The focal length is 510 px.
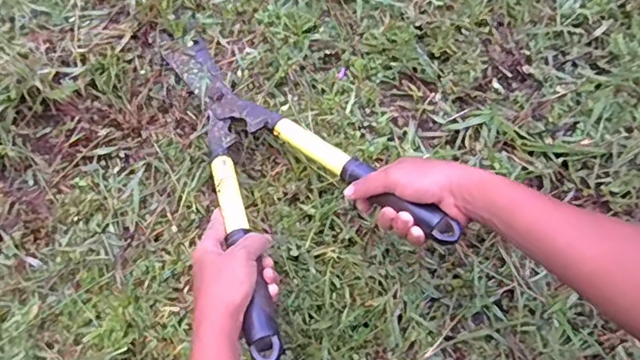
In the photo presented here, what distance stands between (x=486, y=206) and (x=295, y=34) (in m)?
0.36

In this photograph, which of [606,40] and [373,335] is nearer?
[373,335]

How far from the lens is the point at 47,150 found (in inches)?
26.15

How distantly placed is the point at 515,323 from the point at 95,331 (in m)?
0.47

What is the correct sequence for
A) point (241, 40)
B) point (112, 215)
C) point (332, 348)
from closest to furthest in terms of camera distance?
point (332, 348), point (112, 215), point (241, 40)

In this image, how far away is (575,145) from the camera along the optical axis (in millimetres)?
610

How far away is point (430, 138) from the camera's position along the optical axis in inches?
25.22

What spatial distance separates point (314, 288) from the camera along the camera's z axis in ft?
1.91

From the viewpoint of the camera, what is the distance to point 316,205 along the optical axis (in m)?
0.62

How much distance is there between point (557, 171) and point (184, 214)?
449mm

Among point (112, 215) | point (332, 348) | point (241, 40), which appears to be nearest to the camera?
point (332, 348)

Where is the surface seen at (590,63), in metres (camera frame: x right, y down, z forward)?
(0.339, -0.146, 0.650)

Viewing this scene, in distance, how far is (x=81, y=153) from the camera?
2.132 ft

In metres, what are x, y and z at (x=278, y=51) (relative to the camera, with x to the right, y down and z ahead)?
(-0.054, -0.169, 0.675)

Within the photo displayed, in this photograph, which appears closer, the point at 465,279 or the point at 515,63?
the point at 465,279

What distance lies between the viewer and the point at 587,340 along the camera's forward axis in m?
0.56

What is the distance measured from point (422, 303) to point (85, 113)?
480 millimetres

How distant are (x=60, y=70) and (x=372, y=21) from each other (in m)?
0.41

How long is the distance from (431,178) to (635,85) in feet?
1.15

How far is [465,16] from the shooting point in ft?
2.23

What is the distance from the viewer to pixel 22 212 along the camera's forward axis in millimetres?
630

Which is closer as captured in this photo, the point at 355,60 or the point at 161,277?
the point at 161,277

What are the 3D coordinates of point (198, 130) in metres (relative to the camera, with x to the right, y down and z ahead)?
(-0.154, -0.063, 0.650)
